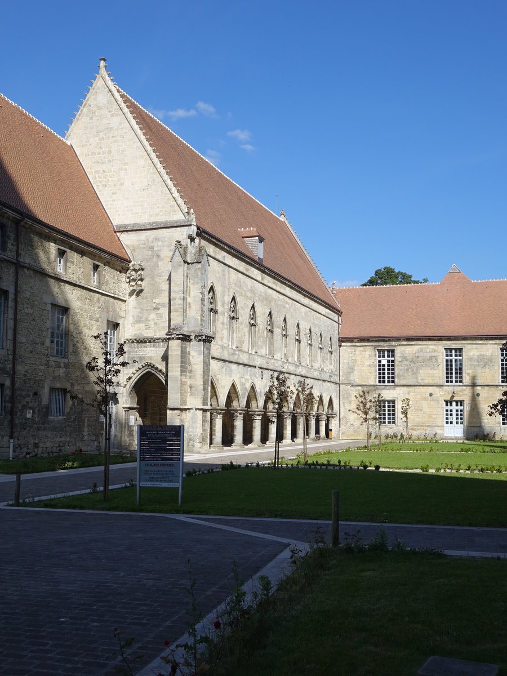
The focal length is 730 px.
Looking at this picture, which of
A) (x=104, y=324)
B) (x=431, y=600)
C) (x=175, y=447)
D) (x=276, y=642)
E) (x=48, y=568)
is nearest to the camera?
(x=276, y=642)

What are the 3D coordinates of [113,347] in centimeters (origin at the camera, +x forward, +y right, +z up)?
(3266, -629, -44)

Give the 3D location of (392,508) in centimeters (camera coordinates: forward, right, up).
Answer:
(1382, 264, -325)

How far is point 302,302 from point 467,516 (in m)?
35.6

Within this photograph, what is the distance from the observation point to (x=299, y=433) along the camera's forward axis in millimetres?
49188

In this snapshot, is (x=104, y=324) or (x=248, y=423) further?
(x=248, y=423)

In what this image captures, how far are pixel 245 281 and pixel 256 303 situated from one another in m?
1.87

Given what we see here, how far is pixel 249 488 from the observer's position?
17.7 metres

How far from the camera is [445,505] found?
47.3 ft

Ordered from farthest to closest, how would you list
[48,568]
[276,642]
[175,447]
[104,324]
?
1. [104,324]
2. [175,447]
3. [48,568]
4. [276,642]

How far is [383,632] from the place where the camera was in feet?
19.3

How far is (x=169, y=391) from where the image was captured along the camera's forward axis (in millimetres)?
31422

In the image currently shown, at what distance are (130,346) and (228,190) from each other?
1456cm

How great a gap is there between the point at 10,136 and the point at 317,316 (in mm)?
27062

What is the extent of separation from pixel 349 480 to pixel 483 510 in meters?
6.07

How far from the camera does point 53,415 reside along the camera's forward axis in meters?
28.0

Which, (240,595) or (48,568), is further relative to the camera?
(48,568)

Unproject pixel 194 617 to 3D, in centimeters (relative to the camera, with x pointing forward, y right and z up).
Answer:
(548, -45, -211)

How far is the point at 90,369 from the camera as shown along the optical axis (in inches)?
639

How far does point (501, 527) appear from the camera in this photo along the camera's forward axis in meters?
11.9

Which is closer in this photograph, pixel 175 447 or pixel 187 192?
pixel 175 447

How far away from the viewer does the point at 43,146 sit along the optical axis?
3200cm

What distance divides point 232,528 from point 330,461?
16117 mm
